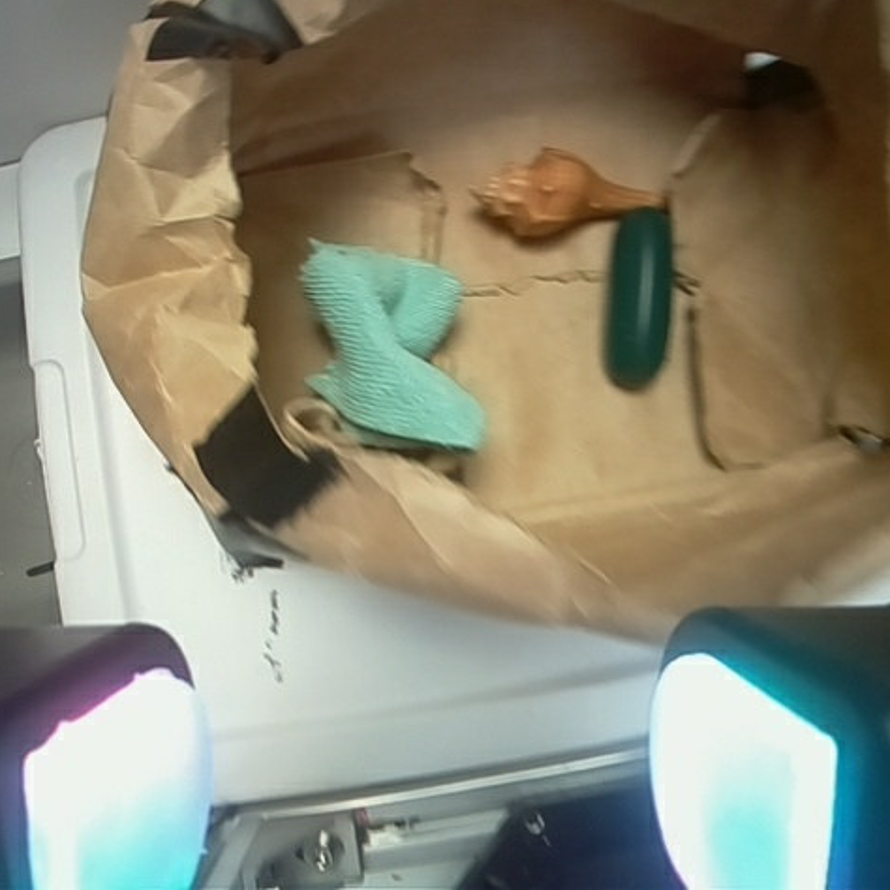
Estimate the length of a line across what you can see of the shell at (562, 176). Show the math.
Real size ≈ 3.1 cm
Edges: (554, 149), (577, 227)
Apparent size = √((577 - 554)² + (227 - 149)²) = 81 px
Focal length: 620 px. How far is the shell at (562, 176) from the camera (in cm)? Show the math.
Depth = focal length × real size / apparent size = 620 × 3.1 / 81 = 23.7 cm
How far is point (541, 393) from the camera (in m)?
0.253
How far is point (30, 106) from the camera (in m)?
0.246
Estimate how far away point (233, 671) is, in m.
0.245
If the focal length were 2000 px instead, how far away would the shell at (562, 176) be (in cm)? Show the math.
Depth = focal length × real size / apparent size = 2000 × 3.1 / 81 = 76.5 cm
